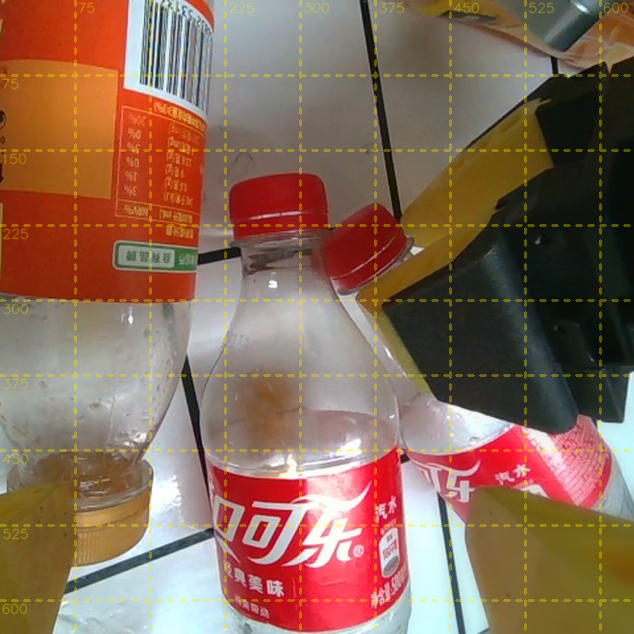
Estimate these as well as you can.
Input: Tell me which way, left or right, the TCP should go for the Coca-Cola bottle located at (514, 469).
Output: right
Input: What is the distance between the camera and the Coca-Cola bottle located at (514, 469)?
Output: ~17.6 cm
